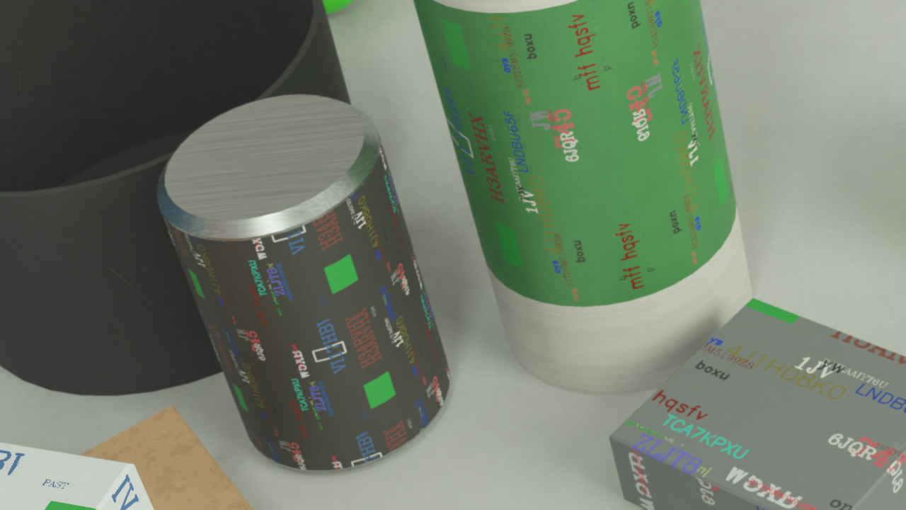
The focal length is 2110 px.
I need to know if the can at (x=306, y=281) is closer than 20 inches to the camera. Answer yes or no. no
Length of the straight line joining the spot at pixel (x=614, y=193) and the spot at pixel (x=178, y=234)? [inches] 5.4
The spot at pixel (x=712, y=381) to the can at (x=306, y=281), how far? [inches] 5.2
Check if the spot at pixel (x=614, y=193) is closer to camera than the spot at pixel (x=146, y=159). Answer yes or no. yes
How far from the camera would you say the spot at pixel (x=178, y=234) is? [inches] 26.2
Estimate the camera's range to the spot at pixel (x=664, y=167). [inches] 26.1
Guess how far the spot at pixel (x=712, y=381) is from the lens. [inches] 26.2
